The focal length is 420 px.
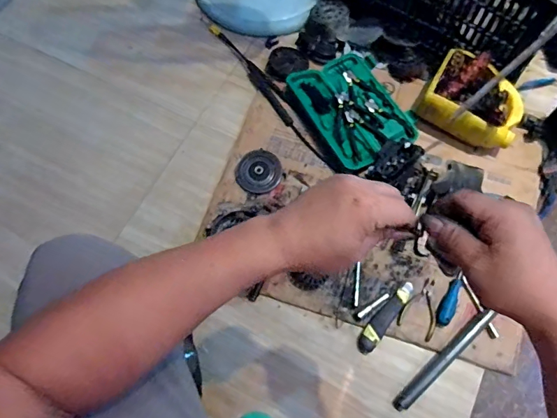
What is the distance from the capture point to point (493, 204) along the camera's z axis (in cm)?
31.0

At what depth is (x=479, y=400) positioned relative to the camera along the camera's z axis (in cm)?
78.4

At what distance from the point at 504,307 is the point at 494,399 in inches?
24.14

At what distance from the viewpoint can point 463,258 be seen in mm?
313

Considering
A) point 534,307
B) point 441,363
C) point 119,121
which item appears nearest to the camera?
point 534,307

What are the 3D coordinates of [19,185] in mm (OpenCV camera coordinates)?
(-631, -57, 1059)

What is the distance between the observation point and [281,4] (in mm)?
1142

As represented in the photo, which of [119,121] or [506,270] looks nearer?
[506,270]

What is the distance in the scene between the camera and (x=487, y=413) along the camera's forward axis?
77.4 cm

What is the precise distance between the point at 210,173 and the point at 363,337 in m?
0.497

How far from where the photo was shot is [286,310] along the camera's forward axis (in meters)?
0.854

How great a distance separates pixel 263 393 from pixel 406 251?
16.04 inches

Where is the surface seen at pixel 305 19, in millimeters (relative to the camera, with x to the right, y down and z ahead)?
(75, -515, 1132)

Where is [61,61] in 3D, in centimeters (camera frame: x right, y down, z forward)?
(-55.7, -38.2, 111.2)

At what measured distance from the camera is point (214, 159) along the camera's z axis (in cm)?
98.9

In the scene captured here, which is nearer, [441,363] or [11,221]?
[441,363]

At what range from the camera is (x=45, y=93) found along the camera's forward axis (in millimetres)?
1086

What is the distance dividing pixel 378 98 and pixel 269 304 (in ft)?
1.822

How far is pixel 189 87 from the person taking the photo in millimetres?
1065

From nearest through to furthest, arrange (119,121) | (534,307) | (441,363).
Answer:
(534,307)
(441,363)
(119,121)

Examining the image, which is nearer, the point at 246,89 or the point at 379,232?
the point at 379,232

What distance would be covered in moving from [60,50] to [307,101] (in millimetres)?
665

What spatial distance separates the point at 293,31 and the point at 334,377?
0.864 m
